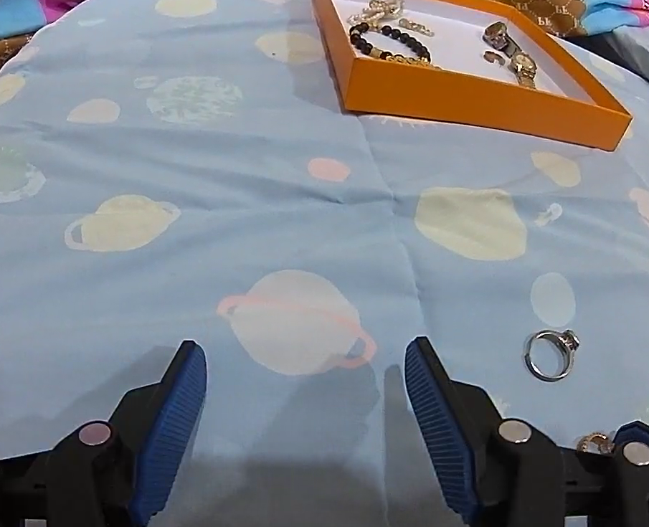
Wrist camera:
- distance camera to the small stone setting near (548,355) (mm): 151
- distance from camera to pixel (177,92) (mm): 220
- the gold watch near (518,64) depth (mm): 307
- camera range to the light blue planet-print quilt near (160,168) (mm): 182
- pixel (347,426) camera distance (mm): 127
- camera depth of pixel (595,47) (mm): 466
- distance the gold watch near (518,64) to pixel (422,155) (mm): 179
